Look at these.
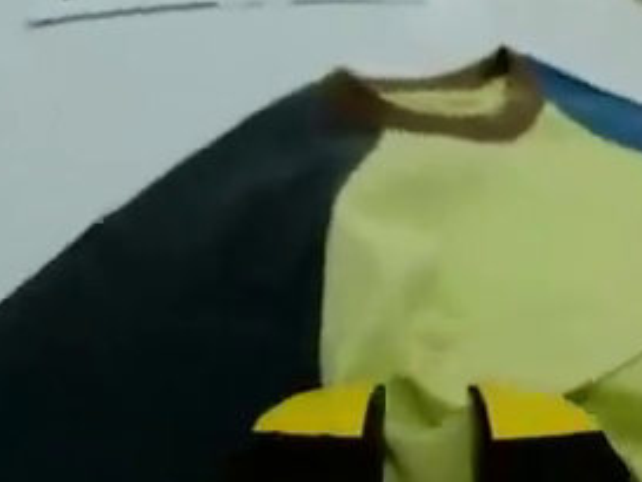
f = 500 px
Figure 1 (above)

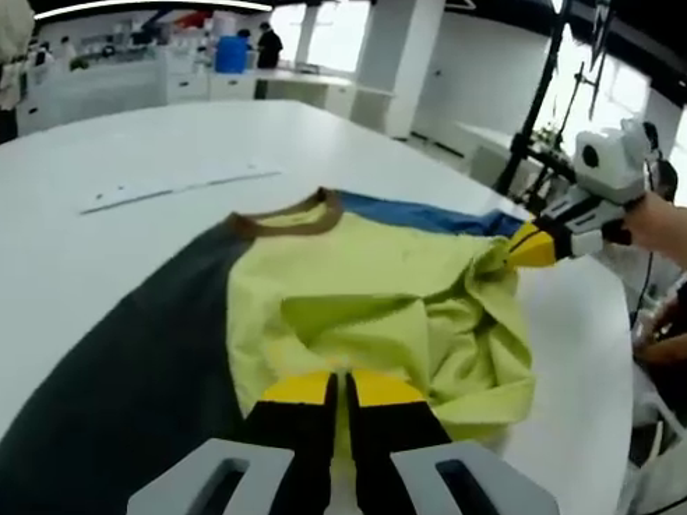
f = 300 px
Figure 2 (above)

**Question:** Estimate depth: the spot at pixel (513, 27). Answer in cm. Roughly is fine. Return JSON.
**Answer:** {"value_cm": 277}

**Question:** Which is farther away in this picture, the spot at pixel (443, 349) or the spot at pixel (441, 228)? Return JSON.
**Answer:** {"value": "spot at pixel (441, 228)"}

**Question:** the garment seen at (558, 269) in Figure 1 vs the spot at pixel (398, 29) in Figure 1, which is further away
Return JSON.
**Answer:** {"value": "spot at pixel (398, 29) in Figure 1"}

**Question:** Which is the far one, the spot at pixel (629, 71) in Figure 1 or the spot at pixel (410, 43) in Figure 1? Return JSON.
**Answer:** {"value": "spot at pixel (629, 71) in Figure 1"}

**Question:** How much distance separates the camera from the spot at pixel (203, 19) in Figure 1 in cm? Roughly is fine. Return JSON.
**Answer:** {"value_cm": 28}

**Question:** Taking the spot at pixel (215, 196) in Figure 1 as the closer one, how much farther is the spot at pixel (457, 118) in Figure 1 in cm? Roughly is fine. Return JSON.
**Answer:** {"value_cm": 5}

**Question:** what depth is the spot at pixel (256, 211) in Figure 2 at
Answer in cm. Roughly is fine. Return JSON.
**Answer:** {"value_cm": 32}

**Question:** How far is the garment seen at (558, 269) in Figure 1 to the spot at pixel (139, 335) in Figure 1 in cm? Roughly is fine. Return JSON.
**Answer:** {"value_cm": 16}

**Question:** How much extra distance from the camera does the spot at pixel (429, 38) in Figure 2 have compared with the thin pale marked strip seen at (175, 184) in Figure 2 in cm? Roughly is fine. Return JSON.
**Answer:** {"value_cm": 289}

